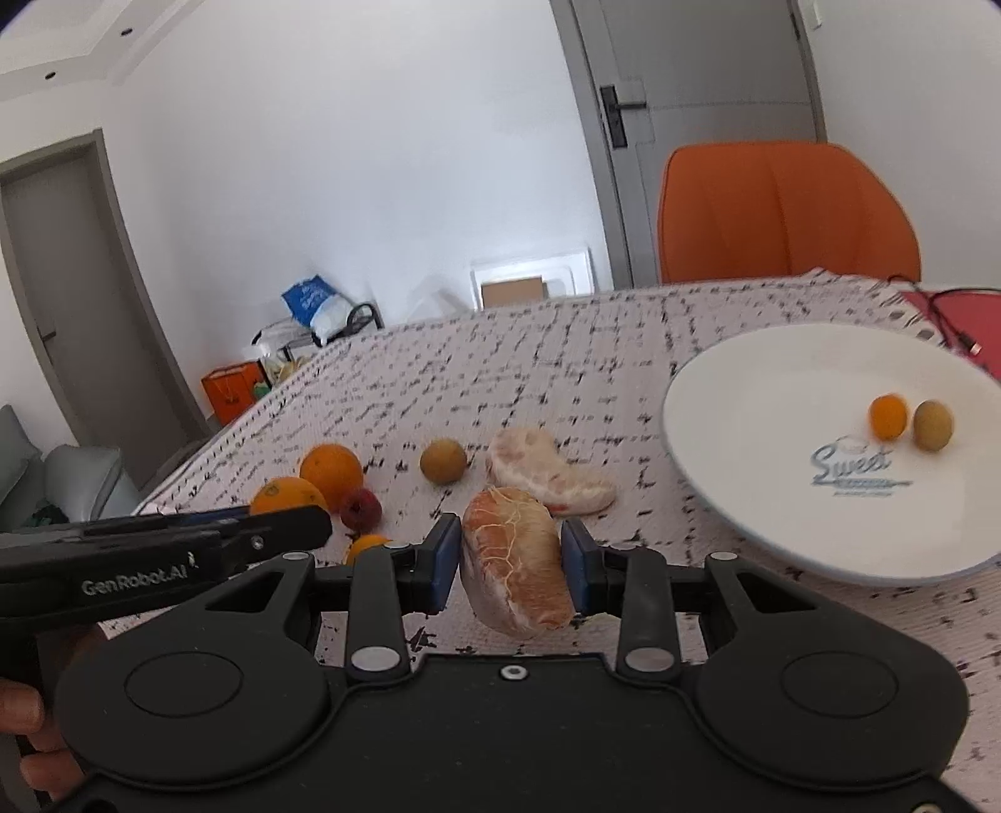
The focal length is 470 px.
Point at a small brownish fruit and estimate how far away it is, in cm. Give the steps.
Location: (443, 461)
Edges: (427, 478), (461, 445)
Apparent size = √((461 - 427)² + (478 - 445)²) = 47 px
Physical size ≈ 2.8 cm
Distance from the camera = focal length · physical size / apparent size = 470 · 2.8 / 47 = 28.0 cm
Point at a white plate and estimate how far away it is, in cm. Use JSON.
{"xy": [762, 416], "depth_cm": 23.5}
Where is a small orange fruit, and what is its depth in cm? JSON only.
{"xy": [283, 492], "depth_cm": 18.5}
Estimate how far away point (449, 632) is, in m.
0.180
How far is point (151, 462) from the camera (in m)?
2.077
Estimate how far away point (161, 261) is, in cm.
203.5
